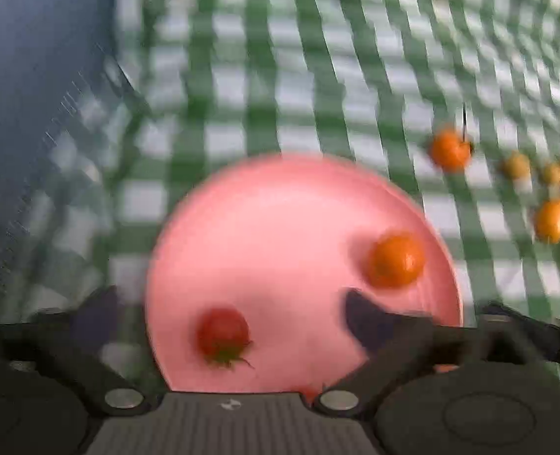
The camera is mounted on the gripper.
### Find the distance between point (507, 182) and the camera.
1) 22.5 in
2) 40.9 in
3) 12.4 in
3) 12.4 in

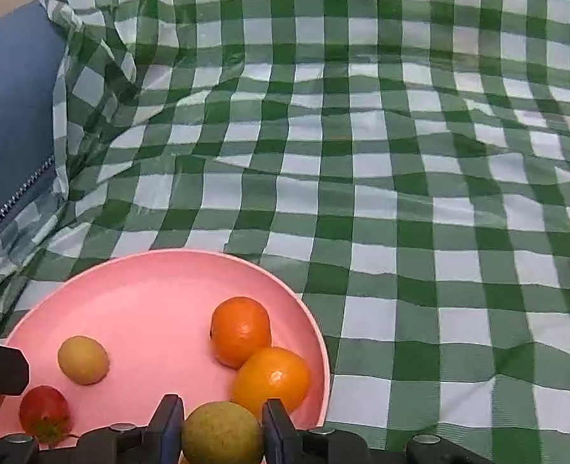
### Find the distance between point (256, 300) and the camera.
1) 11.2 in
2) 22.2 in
1) 11.2 in

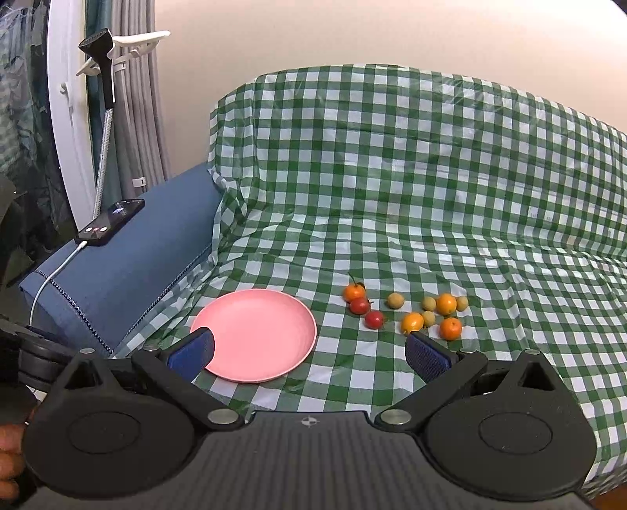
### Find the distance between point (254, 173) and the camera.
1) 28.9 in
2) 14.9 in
1) 28.9 in

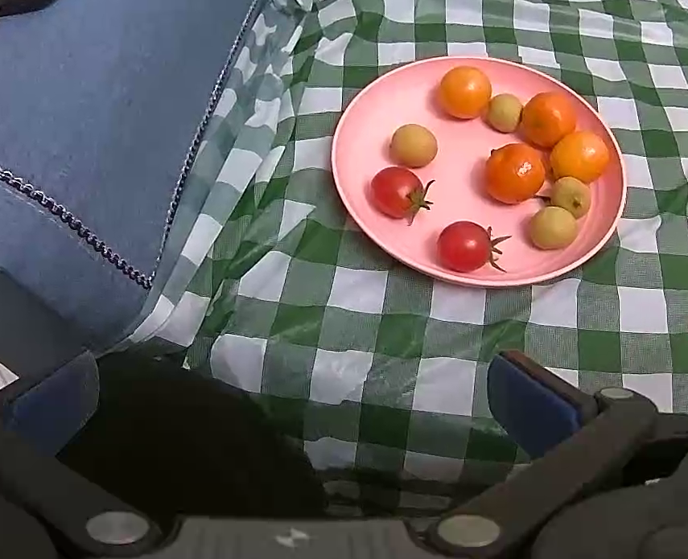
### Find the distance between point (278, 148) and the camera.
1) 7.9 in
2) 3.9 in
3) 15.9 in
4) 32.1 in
3) 15.9 in

